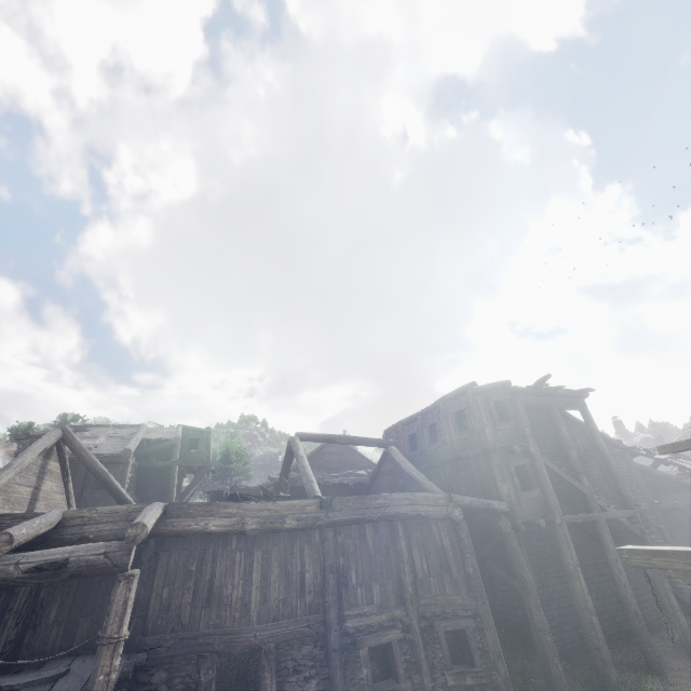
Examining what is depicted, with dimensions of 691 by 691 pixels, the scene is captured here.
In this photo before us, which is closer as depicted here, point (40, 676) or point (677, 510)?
point (40, 676)

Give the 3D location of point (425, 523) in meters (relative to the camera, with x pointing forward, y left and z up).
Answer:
(11.54, -2.69, -5.93)

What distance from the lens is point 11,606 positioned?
7.57 m

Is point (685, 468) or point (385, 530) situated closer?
point (385, 530)

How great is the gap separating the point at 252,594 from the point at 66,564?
450 centimetres

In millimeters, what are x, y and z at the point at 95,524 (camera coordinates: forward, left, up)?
(8773, 6347, -4538)

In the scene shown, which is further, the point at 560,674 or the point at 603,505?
the point at 603,505

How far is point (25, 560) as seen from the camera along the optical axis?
255 inches

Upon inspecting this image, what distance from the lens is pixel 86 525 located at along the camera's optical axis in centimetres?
872

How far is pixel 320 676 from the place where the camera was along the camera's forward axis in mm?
8719

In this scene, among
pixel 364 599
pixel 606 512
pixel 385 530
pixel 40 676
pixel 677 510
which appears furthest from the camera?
pixel 677 510

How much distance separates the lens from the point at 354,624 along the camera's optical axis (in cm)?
947

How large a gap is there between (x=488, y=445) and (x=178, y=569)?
462 inches

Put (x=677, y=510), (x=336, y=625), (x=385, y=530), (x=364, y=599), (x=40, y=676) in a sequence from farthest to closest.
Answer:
(x=677, y=510), (x=385, y=530), (x=364, y=599), (x=336, y=625), (x=40, y=676)

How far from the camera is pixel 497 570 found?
13.5m

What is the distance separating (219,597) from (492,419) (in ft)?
39.5

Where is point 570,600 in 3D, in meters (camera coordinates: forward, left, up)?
(14.62, -9.52, -10.80)

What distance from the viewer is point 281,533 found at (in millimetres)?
10062

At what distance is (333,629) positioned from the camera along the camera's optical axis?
9.16m

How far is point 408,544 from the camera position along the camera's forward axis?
11.0 m

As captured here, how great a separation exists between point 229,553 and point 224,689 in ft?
19.1

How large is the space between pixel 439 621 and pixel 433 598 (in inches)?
22.2

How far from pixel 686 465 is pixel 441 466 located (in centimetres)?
1611
